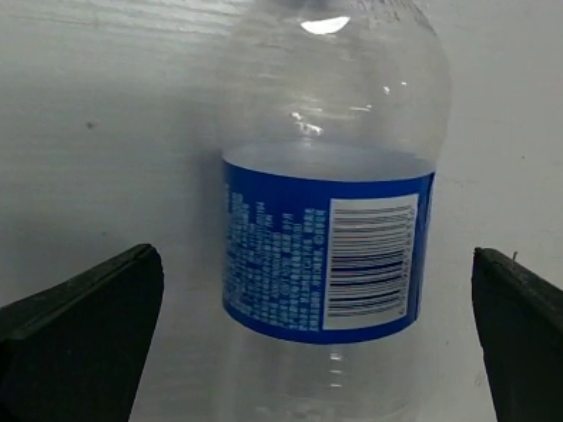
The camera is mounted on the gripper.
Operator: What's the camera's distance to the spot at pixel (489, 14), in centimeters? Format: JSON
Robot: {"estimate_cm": 18.2}
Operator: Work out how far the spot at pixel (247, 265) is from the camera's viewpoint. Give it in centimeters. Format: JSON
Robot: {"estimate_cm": 13.9}
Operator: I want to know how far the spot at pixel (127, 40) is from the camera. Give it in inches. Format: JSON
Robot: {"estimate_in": 6.5}
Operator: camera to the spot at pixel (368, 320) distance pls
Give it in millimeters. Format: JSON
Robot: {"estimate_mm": 135}
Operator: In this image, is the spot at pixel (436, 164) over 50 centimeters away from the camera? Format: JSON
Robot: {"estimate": false}
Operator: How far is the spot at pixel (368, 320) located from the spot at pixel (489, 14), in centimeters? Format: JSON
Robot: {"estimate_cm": 11.6}
